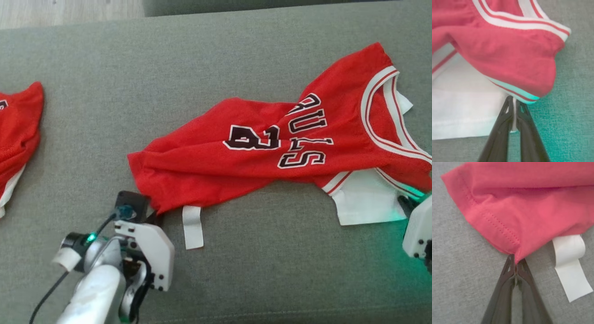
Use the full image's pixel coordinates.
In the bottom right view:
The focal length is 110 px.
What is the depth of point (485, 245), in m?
0.105
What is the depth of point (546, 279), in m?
0.102
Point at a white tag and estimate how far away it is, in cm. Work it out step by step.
Position in the image: (570, 263)
Opposite edges: (566, 236), (577, 298)
Size in the image = √((577 − 566)² + (298 − 236)²) = 63 px
True size ≈ 5.9 cm
Distance from the camera = focal length × true size ÷ size in the image = 110 × 5.9 ÷ 63 = 10.3 cm
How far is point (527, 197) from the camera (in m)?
0.109
